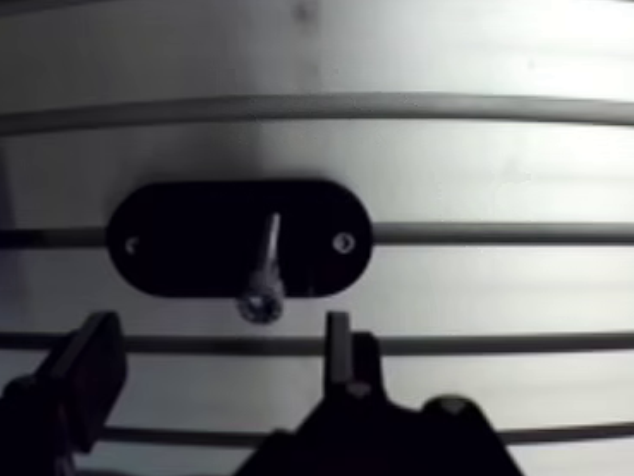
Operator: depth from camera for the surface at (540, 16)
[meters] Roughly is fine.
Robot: 0.22m
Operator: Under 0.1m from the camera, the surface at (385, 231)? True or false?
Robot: false
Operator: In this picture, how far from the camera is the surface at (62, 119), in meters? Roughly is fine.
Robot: 0.25m
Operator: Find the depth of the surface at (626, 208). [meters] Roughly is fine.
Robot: 0.25m
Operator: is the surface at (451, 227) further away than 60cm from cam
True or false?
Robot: false
